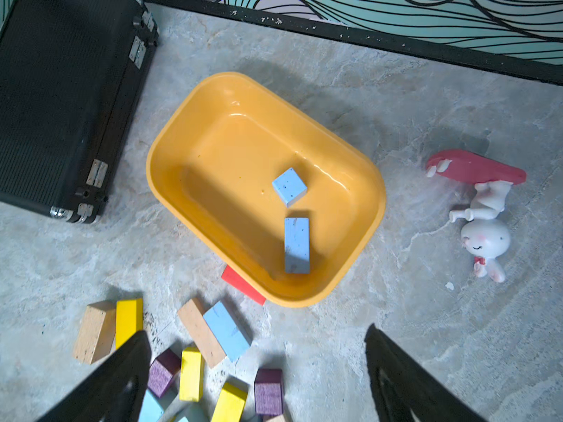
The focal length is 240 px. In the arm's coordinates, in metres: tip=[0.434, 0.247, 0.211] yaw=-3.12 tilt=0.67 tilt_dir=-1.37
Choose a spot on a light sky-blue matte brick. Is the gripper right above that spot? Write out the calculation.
Light sky-blue matte brick: at (228, 333)
Spot straight below the gripper: (273, 295)
Gap right in the picture ≈ -0.056 m
Gap up in the picture ≈ -0.049 m
Picture right, in the arm's axes = (cos(yaw), sin(yaw)) = (cos(-3.12), sin(-3.12)) = (-1.000, -0.022)
Picture up, in the arm's axes = (-sin(yaw), cos(yaw)) = (0.022, -1.000)
Move = gap right · picture right + gap up · picture up = -0.056 · (-1.000, -0.022) + (-0.049) · (0.022, -1.000) = (0.055, 0.050) m
Goal = tip + move = (0.434, 0.247) + (0.055, 0.050) = (0.489, 0.297) m
Length of the move = √(0.055² + 0.050²) = 0.074 m
Lined up (within 0.02 m)? 0.074 ≥ 0.02, so no
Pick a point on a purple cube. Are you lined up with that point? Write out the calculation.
Purple cube: at (165, 366)
Spot straight below the gripper: (273, 295)
Gap right in the picture ≈ -0.127 m
Gap up in the picture ≈ -0.083 m
Picture right, in the arm's axes = (cos(yaw), sin(yaw)) = (cos(-3.12), sin(-3.12)) = (-1.000, -0.022)
Picture up, in the arm's axes = (-sin(yaw), cos(yaw)) = (0.022, -1.000)
Move = gap right · picture right + gap up · picture up = -0.127 · (-1.000, -0.022) + (-0.083) · (0.022, -1.000) = (0.125, 0.086) m
Goal = tip + move = (0.434, 0.247) + (0.125, 0.086) = (0.559, 0.333) m
Length of the move = √(0.125² + 0.086²) = 0.152 m
Lined up (within 0.02 m)? 0.152 ≥ 0.02, so no
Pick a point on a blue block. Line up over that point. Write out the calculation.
Blue block: at (289, 186)
Spot straight below the gripper: (273, 295)
Gap right in the picture ≈ 0.017 m
Gap up in the picture ≈ 0.108 m
Picture right, in the arm's axes = (cos(yaw), sin(yaw)) = (cos(-3.12), sin(-3.12)) = (-1.000, -0.022)
Picture up, in the arm's axes = (-sin(yaw), cos(yaw)) = (0.022, -1.000)
Move = gap right · picture right + gap up · picture up = 0.017 · (-1.000, -0.022) + 0.108 · (0.022, -1.000) = (-0.015, -0.108) m
Goal = tip + move = (0.434, 0.247) + (-0.015, -0.108) = (0.419, 0.139) m
Length of the move = √((-0.015)² + (-0.108)²) = 0.109 m
Already lined up (within 0.02 m)? 0.109 ≥ 0.02, so no
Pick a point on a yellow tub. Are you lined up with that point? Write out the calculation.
Yellow tub: at (235, 135)
Spot straight below the gripper: (273, 295)
Gap right in the picture ≈ -0.053 m
Gap up in the picture ≈ 0.186 m
Picture right, in the arm's axes = (cos(yaw), sin(yaw)) = (cos(-3.12), sin(-3.12)) = (-1.000, -0.022)
Picture up, in the arm's axes = (-sin(yaw), cos(yaw)) = (0.022, -1.000)
Move = gap right · picture right + gap up · picture up = -0.053 · (-1.000, -0.022) + 0.186 · (0.022, -1.000) = (0.057, -0.185) m
Goal = tip + move = (0.434, 0.247) + (0.057, -0.185) = (0.491, 0.062) m
Length of the move = √(0.057² + (-0.185)²) = 0.194 m
Lined up (within 0.02 m)? 0.194 ≥ 0.02, so no
